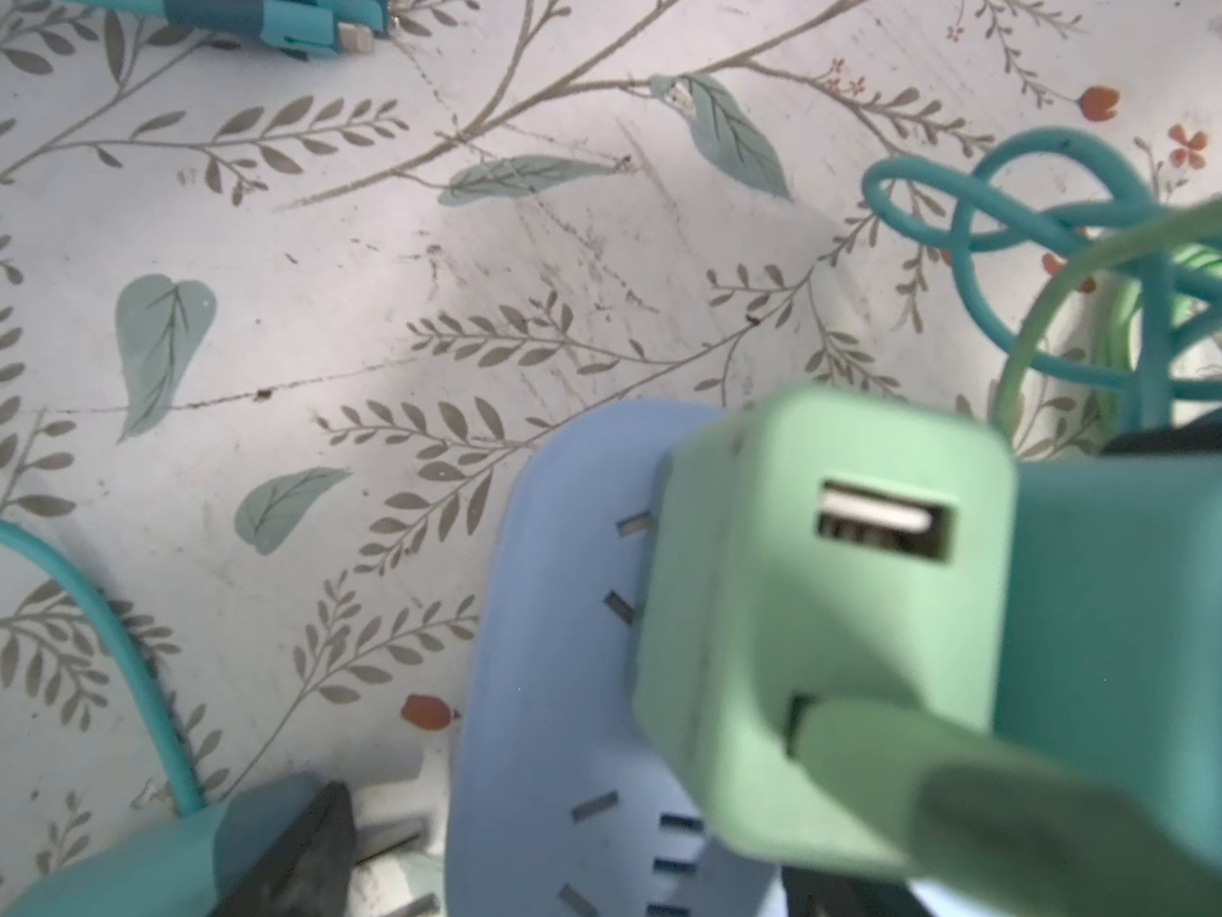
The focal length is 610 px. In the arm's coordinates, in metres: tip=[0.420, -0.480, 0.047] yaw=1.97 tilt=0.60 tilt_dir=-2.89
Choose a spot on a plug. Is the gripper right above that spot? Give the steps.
Plug: at (836, 505)
Where the gripper would land: (557, 820)
Error right in the image ≈ 0.020 m
Error up in the image ≈ 0.042 m
Image right, in the arm's axes = (cos(yaw), sin(yaw)) = (cos(1.97), sin(1.97)) = (-0.389, 0.921)
Image up, in the arm's axes = (-sin(yaw), cos(yaw)) = (-0.921, -0.389)
Move = error right × image right + error up × image up = 0.020 × (-0.389, 0.921) + 0.042 × (-0.921, -0.389) = (-0.046, 0.002) m
Goal = tip + move = (0.420, -0.480) + (-0.046, 0.002) = (0.374, -0.478) m
Distance to move = √((-0.046)² + 0.002²) = 0.046 m
Lined up (within 0.02 m)? 0.046 ≥ 0.02, so no
